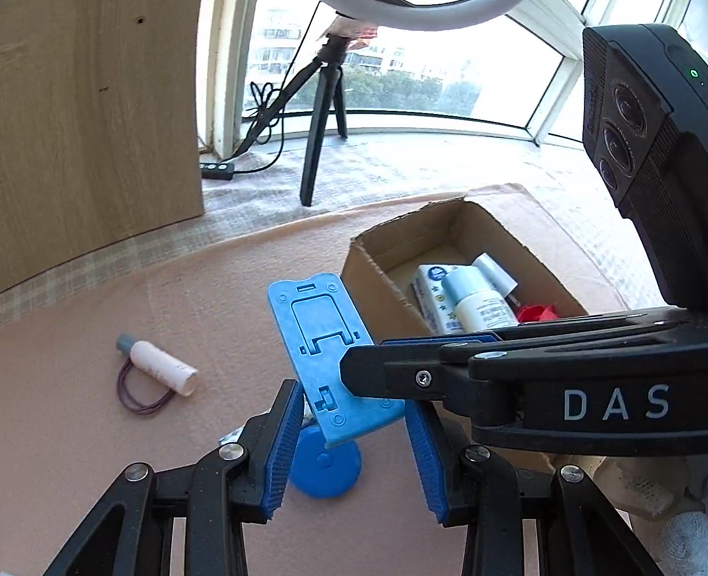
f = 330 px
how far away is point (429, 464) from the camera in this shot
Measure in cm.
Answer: 7.7 centimeters
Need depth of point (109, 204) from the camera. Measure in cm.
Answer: 23.4 centimeters
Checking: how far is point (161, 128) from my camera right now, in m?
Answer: 0.224 meters
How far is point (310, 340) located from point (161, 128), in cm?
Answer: 24.1 centimeters
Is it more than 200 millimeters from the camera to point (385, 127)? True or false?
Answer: true
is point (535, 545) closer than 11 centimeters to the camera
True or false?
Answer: false
